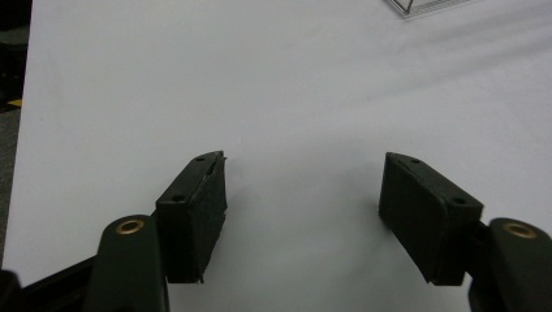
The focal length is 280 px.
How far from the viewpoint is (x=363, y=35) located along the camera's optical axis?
0.516 feet

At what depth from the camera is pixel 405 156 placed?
9.0 cm

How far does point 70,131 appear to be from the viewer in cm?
12.5

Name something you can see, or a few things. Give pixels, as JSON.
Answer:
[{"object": "clear box", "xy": [422, 5]}]

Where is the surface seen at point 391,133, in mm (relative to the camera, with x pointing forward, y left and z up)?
(129, -53, 10)

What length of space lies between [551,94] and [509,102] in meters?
0.021

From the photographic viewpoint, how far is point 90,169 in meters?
0.127

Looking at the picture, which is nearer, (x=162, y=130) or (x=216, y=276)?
(x=216, y=276)

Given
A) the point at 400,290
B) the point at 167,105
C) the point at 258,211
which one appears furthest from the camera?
the point at 167,105

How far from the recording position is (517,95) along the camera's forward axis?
0.440ft

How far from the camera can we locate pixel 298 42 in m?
0.157

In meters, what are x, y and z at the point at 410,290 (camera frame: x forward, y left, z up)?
(0.085, -0.042, -0.041)

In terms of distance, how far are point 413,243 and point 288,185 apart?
56 millimetres

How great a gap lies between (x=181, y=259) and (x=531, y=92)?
17.0 cm

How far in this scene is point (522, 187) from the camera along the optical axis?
0.114m

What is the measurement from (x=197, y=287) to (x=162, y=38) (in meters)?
0.137

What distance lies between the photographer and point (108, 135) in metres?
0.131
